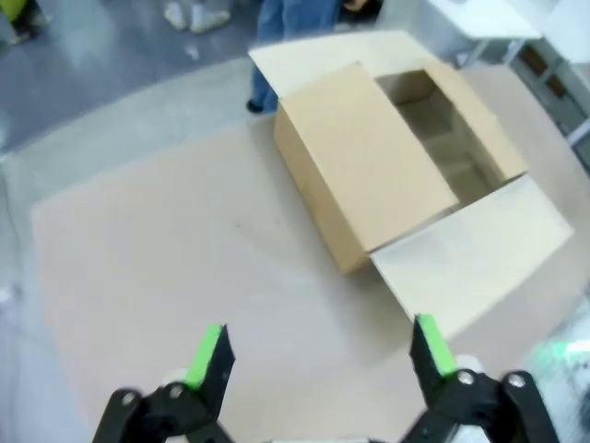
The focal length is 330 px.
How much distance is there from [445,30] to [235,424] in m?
2.33

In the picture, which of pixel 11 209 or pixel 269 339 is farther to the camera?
pixel 11 209

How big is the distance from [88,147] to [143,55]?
2.348ft

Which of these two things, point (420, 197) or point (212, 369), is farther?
point (420, 197)

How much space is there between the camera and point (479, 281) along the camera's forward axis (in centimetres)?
36.9

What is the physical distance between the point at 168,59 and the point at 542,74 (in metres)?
3.27

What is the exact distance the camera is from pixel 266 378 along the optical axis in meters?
0.40

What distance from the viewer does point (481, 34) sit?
0.81m

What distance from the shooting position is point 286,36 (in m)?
1.14

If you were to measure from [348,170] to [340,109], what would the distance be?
87mm

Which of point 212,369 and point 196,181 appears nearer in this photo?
point 212,369

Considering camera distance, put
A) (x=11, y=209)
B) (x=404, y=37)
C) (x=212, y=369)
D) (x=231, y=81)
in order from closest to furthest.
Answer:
(x=212, y=369) → (x=404, y=37) → (x=11, y=209) → (x=231, y=81)

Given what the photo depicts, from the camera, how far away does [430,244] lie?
1.283 feet

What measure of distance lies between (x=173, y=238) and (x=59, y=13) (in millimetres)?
2915

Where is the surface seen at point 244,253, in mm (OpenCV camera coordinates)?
(-69, 37, 459)

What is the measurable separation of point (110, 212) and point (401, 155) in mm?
415

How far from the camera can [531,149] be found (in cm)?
64.1

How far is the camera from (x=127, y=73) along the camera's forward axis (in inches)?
65.86

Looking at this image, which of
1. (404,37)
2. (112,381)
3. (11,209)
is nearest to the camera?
(112,381)

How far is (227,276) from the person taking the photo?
0.44m

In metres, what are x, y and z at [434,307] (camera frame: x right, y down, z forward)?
(0.158, 0.092, 0.351)

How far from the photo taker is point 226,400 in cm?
38.7

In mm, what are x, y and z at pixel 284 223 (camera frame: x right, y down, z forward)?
(-15, -4, 483)
